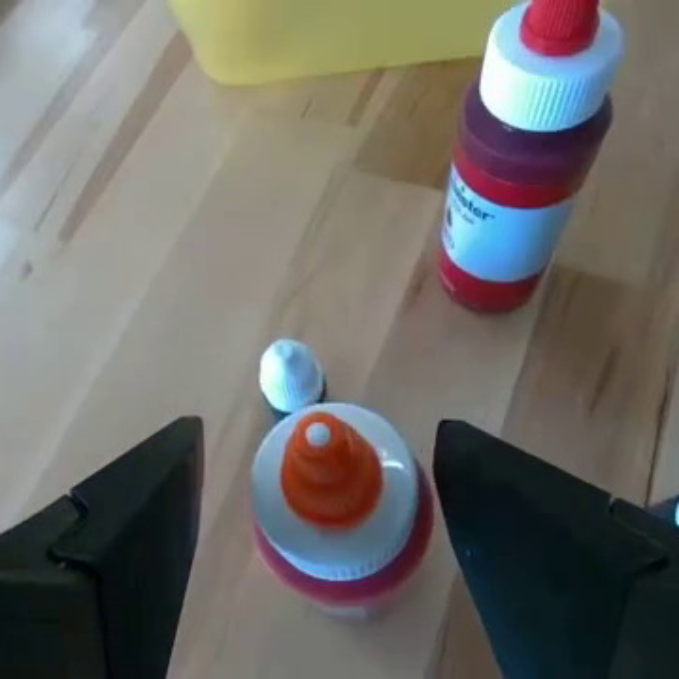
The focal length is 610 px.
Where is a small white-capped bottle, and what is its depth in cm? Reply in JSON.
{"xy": [289, 370], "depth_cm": 17.1}
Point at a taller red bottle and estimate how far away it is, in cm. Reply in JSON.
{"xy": [517, 165], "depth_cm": 14.5}
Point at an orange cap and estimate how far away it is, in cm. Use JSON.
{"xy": [323, 495], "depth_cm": 10.3}
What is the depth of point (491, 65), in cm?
13.8
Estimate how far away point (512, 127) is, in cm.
14.2
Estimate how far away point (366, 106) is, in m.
0.259
